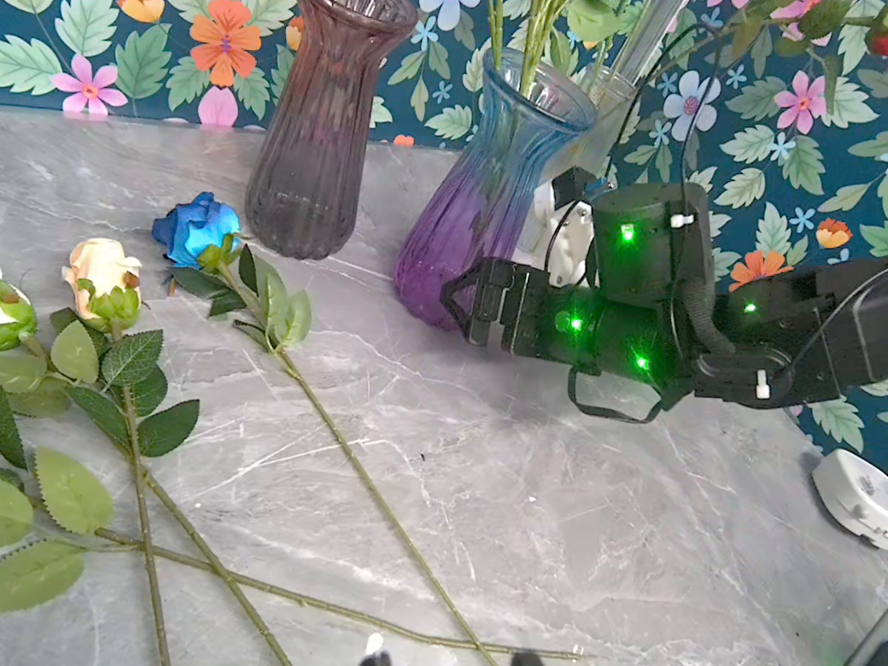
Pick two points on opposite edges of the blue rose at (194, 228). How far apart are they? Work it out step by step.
Real size ≈ 5.4 cm
Edges: (166, 252), (223, 204)
Apparent size = √((223 - 166)² + (252 - 204)²) = 75 px
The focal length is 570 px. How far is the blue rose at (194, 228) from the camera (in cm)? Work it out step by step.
Depth = focal length × real size / apparent size = 570 × 5.4 / 75 = 41.0 cm
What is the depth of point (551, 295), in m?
0.446
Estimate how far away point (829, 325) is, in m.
0.317
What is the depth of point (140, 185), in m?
0.516
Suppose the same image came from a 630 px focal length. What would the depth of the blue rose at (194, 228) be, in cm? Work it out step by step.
Depth = focal length × real size / apparent size = 630 × 5.4 / 75 = 45.4 cm
